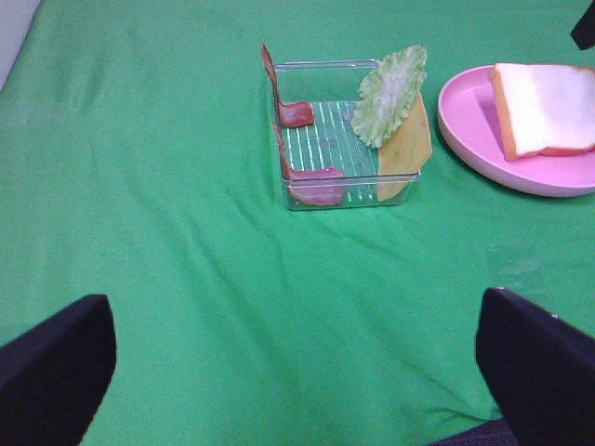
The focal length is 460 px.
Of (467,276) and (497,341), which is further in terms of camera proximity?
(467,276)

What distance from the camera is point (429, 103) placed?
1.891ft

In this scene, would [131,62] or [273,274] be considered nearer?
[273,274]

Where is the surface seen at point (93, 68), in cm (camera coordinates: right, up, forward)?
(-26.1, 17.3, 59.6)

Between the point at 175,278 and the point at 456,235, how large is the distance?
26.8cm

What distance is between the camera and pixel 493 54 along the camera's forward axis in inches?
25.69

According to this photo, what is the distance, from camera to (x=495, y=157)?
0.509 metres

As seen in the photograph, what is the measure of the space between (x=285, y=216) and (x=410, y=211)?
4.97 inches

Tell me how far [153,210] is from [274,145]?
15.2 centimetres

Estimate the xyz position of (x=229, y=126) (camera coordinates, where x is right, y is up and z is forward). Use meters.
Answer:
(-0.077, 0.088, 0.535)

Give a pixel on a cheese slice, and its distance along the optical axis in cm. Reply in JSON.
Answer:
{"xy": [407, 158], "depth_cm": 45.0}

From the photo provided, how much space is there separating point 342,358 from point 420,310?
3.21 inches

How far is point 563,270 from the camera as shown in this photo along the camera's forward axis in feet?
1.396

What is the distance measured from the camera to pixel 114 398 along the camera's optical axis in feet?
1.116

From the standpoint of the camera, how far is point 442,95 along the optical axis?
0.543 metres

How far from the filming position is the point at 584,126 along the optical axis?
51.5cm

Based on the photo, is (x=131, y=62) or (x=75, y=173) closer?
(x=75, y=173)

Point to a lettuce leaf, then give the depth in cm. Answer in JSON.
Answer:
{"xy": [396, 94], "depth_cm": 49.1}

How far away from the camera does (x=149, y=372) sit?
35.3cm
